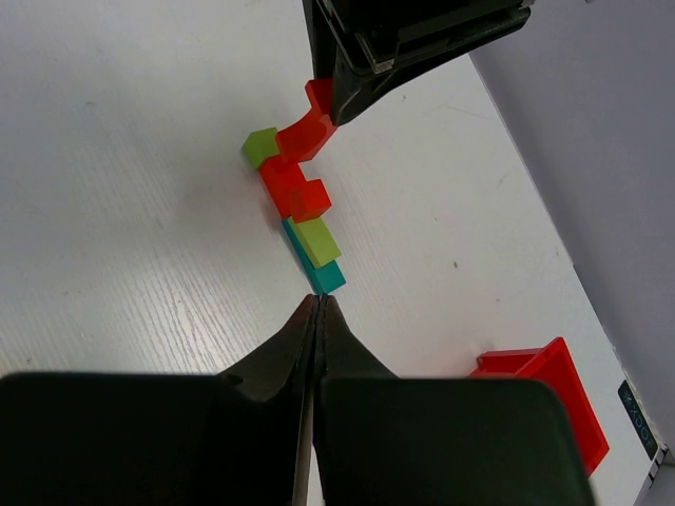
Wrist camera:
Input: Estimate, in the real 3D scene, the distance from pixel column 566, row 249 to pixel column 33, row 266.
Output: ~632 mm.
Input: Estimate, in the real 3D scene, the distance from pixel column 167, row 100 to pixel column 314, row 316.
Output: ~298 mm.
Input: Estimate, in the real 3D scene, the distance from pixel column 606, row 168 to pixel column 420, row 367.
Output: ~378 mm.
